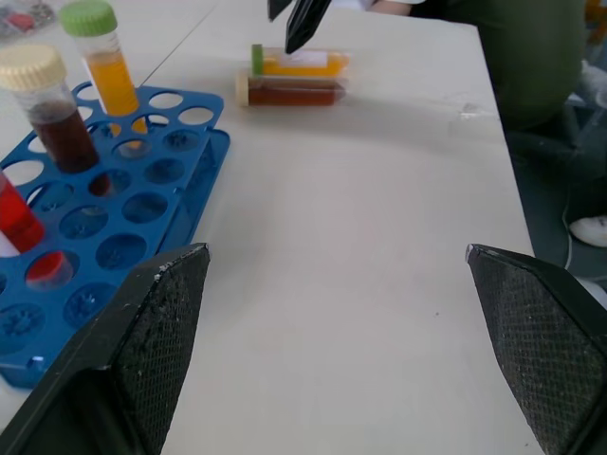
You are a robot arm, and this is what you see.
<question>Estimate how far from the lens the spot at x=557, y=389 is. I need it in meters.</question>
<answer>0.066 meters</answer>
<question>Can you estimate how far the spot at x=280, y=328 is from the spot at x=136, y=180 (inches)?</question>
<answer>5.4 inches</answer>
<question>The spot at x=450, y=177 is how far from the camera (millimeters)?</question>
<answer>347 millimeters</answer>
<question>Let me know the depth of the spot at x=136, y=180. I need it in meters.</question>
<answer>0.255 meters</answer>
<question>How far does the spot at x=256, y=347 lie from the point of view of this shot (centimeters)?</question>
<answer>22.9 centimeters</answer>
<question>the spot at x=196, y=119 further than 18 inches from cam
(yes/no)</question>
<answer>no</answer>
